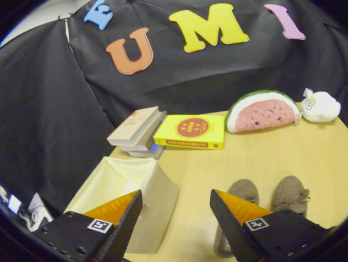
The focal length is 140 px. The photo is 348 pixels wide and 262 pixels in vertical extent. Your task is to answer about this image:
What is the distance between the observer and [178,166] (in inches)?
18.39

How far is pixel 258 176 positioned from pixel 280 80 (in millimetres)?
643

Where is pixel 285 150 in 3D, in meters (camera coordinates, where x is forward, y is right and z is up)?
(0.335, 0.359, -0.076)

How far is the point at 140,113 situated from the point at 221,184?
54.9 centimetres

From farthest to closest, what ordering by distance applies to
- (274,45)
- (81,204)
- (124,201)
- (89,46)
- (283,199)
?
(89,46), (274,45), (81,204), (283,199), (124,201)

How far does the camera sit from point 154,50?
670 millimetres

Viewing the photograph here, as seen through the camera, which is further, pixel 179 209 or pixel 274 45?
pixel 274 45

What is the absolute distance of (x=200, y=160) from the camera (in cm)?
45.8

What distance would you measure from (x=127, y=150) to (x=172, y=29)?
2.468ft

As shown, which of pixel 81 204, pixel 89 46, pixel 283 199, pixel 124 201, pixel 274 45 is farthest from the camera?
pixel 89 46

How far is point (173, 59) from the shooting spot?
0.679 m

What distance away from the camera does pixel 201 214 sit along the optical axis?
11.24 inches

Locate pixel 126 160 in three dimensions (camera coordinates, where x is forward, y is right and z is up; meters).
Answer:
(0.321, -0.117, -0.083)

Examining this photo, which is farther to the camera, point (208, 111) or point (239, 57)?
point (208, 111)

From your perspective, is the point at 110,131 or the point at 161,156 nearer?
the point at 161,156

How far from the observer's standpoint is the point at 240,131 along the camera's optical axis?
500 millimetres

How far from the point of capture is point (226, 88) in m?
0.699

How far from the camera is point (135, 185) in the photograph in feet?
1.336

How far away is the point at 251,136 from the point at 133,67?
78.8cm

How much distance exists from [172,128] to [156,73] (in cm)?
44.0

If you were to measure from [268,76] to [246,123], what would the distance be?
42.0cm

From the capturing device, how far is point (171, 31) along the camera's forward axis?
1.880 ft

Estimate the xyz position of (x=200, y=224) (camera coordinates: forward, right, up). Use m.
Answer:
(0.259, 0.062, -0.262)
